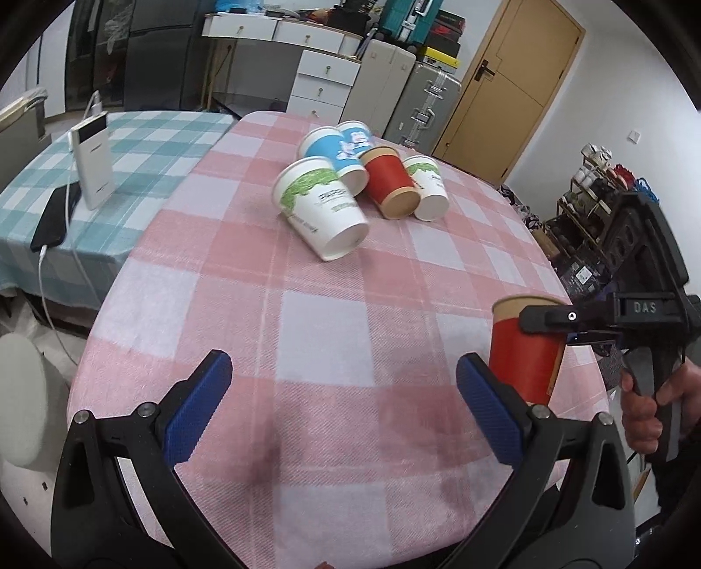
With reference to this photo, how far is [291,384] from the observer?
0.17 metres

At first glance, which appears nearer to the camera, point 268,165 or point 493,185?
point 268,165

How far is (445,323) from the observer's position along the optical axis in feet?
0.86

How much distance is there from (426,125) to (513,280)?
1.57 meters

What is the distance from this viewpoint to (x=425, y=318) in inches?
10.10

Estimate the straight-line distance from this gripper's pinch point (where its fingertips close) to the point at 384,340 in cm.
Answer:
10.3

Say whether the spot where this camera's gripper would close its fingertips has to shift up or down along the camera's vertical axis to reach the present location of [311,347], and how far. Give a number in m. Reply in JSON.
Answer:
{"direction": "down", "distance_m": 0.021}

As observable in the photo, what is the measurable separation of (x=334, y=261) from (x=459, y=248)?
206 mm

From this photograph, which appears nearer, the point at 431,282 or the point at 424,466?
the point at 424,466

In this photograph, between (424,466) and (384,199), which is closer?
(424,466)

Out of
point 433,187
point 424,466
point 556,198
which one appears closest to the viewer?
point 424,466

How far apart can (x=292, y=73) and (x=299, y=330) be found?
7.163ft

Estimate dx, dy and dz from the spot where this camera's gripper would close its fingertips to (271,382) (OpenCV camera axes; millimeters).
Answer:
(-49, 39, 41)

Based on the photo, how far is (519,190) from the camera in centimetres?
230.6

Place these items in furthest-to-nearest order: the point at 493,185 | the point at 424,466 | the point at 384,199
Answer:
the point at 493,185
the point at 384,199
the point at 424,466

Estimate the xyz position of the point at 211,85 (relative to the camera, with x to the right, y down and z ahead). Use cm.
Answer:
(-89.0, -127.6, 132.1)

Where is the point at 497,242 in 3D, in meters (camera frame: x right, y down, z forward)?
(0.282, -0.059, 0.435)

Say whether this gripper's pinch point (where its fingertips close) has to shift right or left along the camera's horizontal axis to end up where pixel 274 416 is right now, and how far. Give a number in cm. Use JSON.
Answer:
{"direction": "left", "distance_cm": 4.5}

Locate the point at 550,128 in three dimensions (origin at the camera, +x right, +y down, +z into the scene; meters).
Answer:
(2.118, -1.499, 1.834)

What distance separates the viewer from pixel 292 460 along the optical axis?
0.14m

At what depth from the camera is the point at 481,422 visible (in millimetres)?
83

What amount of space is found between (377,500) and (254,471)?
84 mm

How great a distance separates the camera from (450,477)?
0.15 metres

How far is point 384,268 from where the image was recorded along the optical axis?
0.28 metres

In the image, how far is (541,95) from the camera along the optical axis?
1652 millimetres

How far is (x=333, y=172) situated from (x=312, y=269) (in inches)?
3.88

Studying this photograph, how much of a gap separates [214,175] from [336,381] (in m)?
0.28
